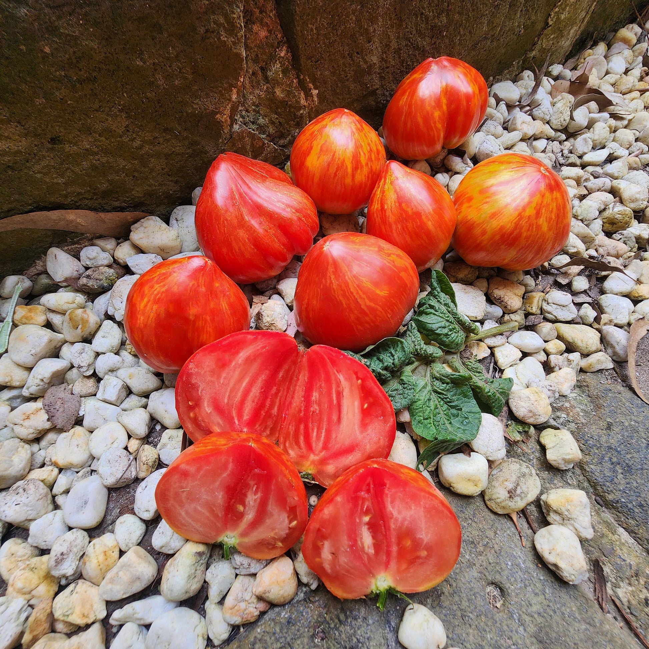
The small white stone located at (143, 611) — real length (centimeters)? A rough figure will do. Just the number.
4
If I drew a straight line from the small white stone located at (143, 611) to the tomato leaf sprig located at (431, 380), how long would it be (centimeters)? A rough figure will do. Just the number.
21
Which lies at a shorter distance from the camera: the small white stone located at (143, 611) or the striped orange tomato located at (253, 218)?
small white stone
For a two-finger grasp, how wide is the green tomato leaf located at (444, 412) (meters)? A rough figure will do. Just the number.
0.04
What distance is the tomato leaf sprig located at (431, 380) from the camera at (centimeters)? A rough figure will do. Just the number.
34
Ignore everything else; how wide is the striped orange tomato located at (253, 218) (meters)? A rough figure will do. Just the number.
0.08
